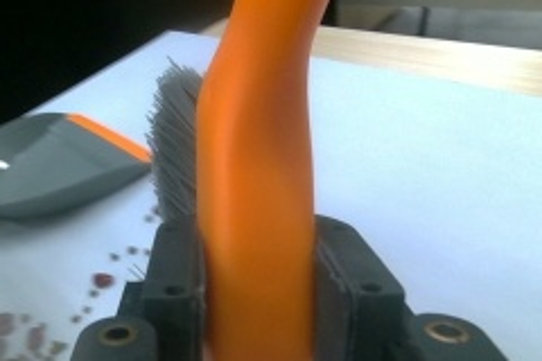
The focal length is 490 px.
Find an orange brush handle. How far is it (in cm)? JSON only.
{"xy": [256, 183], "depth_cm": 8.2}
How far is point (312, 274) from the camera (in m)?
0.09
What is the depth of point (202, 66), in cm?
53.5
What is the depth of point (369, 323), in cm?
7.3
